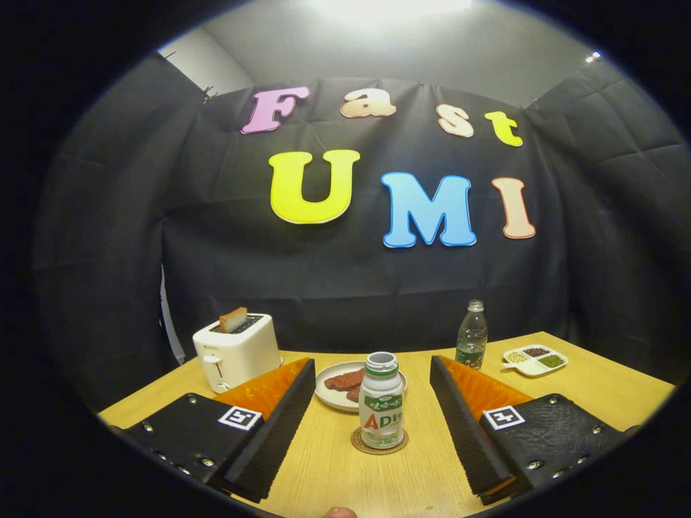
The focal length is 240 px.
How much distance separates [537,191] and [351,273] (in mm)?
872

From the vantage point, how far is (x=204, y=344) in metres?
0.330

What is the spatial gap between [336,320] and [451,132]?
89.5 centimetres

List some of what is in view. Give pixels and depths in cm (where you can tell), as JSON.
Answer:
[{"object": "black cloth wall", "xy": [358, 273], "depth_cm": 70.3}, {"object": "pale wooden table", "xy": [588, 388]}, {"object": "white divided dish", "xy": [535, 360], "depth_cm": 37.3}, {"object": "white toaster", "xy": [237, 351], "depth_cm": 34.6}, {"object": "round coaster", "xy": [380, 451]}, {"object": "white plate", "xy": [327, 393], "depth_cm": 39.2}]

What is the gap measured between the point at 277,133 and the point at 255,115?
18.6 centimetres

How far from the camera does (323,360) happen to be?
0.570 m

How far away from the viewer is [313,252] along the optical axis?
70.8 cm

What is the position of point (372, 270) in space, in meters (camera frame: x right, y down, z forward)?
(0.081, 0.038, 0.704)

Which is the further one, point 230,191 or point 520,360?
point 230,191

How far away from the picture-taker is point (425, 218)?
712mm

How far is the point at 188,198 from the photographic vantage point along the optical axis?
713 mm

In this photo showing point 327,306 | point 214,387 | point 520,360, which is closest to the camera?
point 214,387

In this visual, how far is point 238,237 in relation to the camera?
0.711 m

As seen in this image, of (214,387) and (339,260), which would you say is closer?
(214,387)

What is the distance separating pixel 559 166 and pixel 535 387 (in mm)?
1038

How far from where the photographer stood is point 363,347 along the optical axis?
2.261ft

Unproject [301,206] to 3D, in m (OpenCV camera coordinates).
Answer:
(-0.141, -0.186, 0.714)

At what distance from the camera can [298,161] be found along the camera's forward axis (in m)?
0.720
